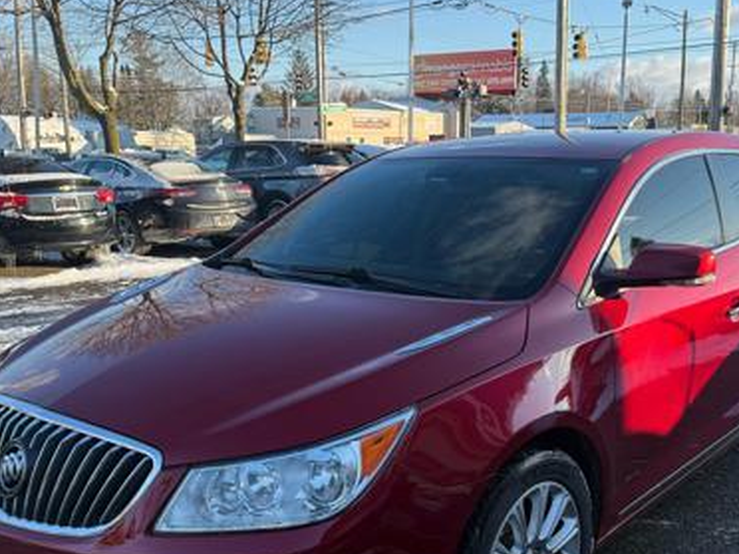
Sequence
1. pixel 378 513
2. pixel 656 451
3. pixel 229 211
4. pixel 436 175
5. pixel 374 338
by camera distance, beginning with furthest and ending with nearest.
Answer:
1. pixel 229 211
2. pixel 436 175
3. pixel 656 451
4. pixel 374 338
5. pixel 378 513

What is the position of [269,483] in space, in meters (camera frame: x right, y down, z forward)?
(-0.24, 0.49, 2.18)

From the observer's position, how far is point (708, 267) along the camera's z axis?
9.92 ft

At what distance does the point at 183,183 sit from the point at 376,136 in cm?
5862

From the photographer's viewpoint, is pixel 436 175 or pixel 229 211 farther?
pixel 229 211

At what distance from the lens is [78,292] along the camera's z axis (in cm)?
1018

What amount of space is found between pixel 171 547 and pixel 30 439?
59 cm

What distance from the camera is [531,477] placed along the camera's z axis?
2.59 metres

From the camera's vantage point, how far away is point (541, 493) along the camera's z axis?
8.79 ft

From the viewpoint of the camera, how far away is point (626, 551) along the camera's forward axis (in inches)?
142

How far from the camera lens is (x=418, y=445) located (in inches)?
90.3

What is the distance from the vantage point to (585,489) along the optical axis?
282 centimetres

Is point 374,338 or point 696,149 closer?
point 374,338

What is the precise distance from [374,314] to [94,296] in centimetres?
748

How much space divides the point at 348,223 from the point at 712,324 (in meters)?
1.51

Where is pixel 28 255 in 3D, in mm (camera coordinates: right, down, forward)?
(-4274, -258, 11863)

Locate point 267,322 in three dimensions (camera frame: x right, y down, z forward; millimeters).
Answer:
(-320, 146, 2915)

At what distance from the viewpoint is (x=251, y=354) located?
2644 mm

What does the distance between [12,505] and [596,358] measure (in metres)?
1.76

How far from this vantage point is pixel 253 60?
2712cm

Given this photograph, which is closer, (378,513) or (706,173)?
(378,513)

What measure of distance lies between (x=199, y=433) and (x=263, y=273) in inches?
57.4

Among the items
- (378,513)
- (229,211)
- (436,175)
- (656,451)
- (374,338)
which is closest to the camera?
(378,513)
